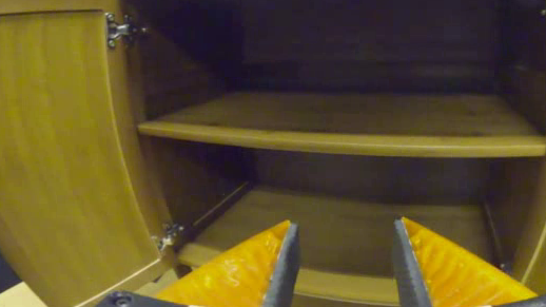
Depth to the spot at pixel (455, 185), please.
I'd say 62 centimetres.
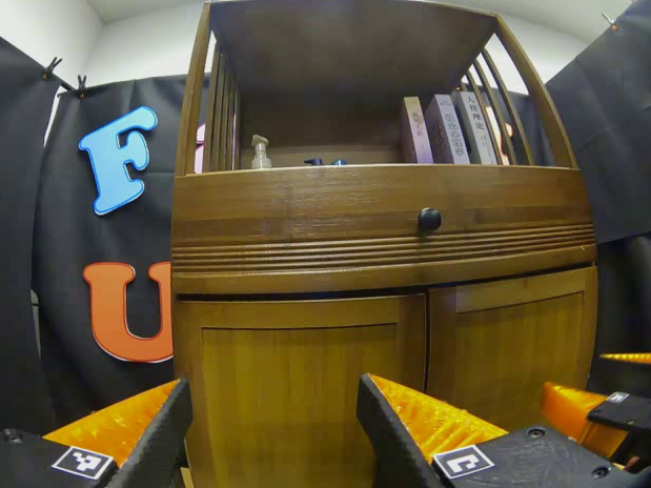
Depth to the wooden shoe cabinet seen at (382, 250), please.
I'd say 34 centimetres.
